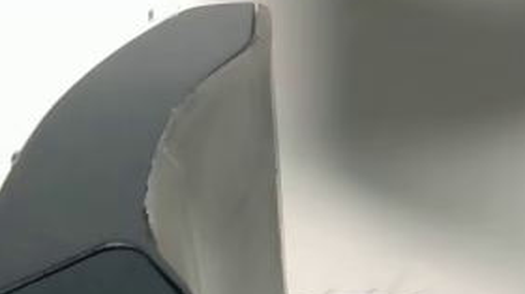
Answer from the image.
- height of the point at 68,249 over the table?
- 15.4 cm
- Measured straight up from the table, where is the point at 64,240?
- 15.3 cm
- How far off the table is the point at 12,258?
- 15.6 cm
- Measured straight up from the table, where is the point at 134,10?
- 0.0 cm
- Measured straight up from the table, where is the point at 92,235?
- 15.2 cm
